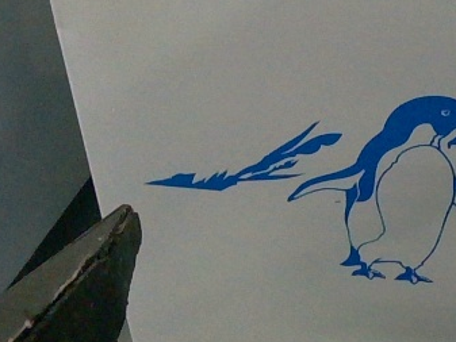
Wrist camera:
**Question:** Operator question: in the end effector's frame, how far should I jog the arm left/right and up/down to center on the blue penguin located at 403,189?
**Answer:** Right by 1.7 in, down by 4.2 in

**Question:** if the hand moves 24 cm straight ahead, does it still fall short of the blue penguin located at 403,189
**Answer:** No

